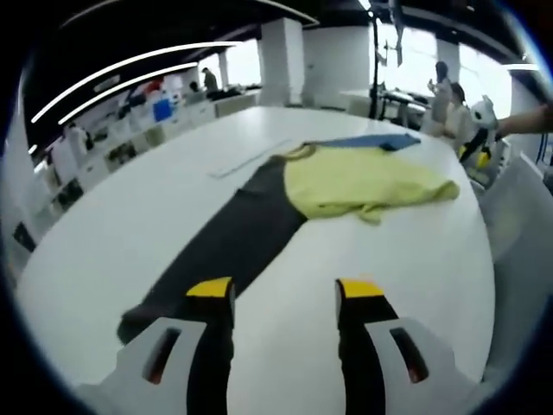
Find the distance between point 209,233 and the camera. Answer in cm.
25.7
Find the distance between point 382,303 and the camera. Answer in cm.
7.5
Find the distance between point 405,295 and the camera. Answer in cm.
15.6
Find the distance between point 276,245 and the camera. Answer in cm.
23.2
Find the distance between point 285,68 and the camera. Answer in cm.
333.3
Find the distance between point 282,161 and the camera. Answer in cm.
40.7
